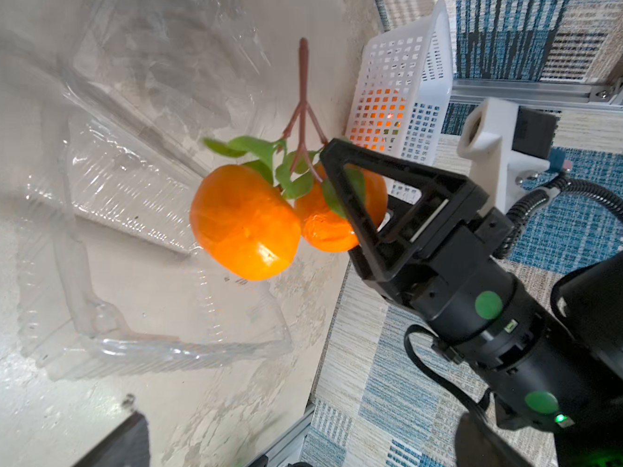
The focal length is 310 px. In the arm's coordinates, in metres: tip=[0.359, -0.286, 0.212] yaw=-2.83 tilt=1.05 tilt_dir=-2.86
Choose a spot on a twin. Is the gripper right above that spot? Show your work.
Twin: at (244, 224)
Spot straight below the gripper: (13, 260)
Error right in the picture ≈ 0.079 m
Error up in the picture ≈ 0.013 m
Picture right, in the arm's axes = (cos(yaw), sin(yaw)) = (cos(-2.83), sin(-2.83)) = (-0.952, -0.307)
Picture up, in the arm's axes = (-sin(yaw), cos(yaw)) = (0.307, -0.952)
Move = error right · picture right + error up · picture up = 0.079 · (-0.952, -0.307) + 0.013 · (0.307, -0.952) = (-0.071, -0.037) m
Goal = tip + move = (0.359, -0.286) + (-0.071, -0.037) = (0.288, -0.323) m
Distance to move = √((-0.071)² + (-0.037)²) = 0.080 m
Lined up (within 0.02 m)? 0.080 ≥ 0.02, so no
